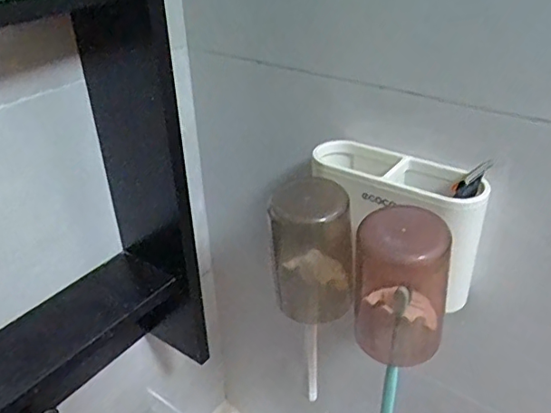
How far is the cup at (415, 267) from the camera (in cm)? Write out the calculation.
Opposite edges: (407, 206), (399, 367)
Physical span ≈ 12.4 cm
Span in the image = √((407 - 399)² + (367 - 206)²) = 161 px
Focal length ≈ 530 px
Distance = focal length · physical span / span in the image = 530 · 12.4 / 161 = 40.8 cm
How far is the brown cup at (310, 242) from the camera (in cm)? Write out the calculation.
Opposite edges: (307, 176), (317, 323)
Physical span ≈ 12.5 cm
Span in the image = √((317 - 307)² + (323 - 176)²) = 147 px
Distance = focal length · physical span / span in the image = 530 · 12.5 / 147 = 45.1 cm
